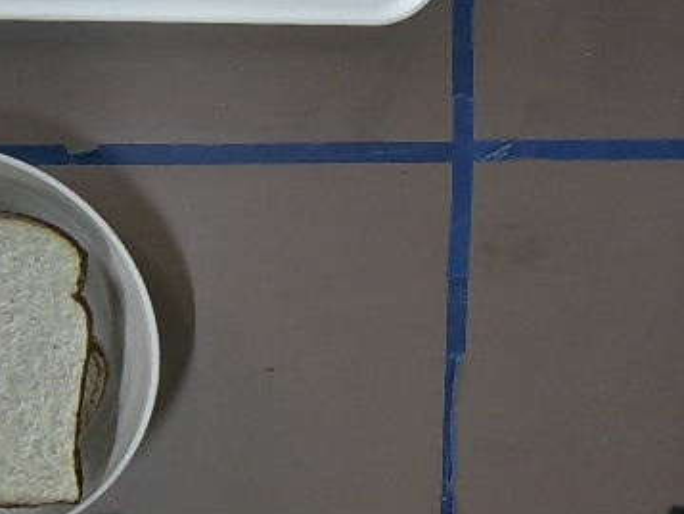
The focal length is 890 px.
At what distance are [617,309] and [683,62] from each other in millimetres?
124

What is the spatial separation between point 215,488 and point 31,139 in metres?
0.199

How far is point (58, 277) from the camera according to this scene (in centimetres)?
40.5

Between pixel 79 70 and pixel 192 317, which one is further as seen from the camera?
pixel 192 317

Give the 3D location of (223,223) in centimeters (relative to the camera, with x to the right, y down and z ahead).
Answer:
(-5.8, -1.6, 43.0)

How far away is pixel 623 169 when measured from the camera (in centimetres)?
42.7

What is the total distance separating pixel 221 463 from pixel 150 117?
17.9 cm

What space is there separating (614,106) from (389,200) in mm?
116

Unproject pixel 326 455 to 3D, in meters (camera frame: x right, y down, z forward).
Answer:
(-0.008, 0.101, 0.459)

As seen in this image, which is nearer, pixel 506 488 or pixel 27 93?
pixel 27 93

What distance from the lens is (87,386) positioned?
42.8 cm

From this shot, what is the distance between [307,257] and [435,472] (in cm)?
13.1

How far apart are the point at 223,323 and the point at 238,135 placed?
3.70 inches

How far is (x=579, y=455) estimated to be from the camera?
1.515 feet

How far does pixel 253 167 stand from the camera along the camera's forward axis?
424mm

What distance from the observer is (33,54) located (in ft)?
1.345

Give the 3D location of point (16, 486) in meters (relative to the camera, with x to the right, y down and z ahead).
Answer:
(-0.150, 0.105, 0.413)

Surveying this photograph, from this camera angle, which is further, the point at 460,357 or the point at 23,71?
the point at 460,357

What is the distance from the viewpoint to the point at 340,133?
0.421 meters

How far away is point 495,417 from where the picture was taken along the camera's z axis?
45.6cm

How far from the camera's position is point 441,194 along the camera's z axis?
0.429 meters
